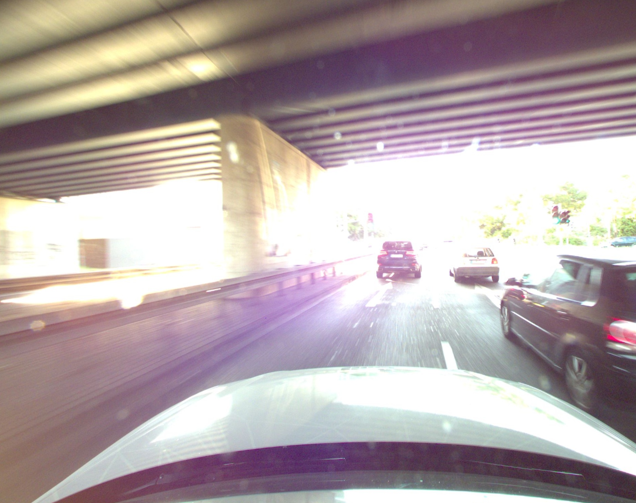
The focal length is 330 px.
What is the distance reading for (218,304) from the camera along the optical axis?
8.13m

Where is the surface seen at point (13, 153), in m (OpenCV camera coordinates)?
(-11.68, -3.81, 14.57)

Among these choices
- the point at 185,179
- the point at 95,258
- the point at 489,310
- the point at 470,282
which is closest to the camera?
the point at 489,310

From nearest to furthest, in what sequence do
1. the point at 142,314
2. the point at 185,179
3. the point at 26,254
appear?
the point at 142,314
the point at 185,179
the point at 26,254

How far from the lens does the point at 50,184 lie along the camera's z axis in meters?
20.2

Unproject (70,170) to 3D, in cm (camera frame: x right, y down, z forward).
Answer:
(-1110, -367, 1668)

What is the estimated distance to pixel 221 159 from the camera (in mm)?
9067

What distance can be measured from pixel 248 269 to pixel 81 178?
604 inches

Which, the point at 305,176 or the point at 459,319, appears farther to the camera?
the point at 305,176

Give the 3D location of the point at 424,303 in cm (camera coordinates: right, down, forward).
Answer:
(271, 129, 807)

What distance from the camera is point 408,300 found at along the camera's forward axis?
8.57m

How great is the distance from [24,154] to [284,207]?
34.8 feet

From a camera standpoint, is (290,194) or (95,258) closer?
(290,194)

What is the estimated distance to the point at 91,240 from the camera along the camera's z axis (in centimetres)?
2936

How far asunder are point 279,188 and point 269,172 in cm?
74

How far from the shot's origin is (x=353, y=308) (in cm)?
771

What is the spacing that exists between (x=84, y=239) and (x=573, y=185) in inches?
3304

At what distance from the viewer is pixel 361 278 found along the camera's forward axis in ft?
47.3

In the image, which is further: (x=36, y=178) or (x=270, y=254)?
(x=36, y=178)

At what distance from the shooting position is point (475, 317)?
21.0 ft

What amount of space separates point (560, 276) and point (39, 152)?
17047mm

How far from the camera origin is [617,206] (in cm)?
3680

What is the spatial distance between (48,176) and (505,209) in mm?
78667
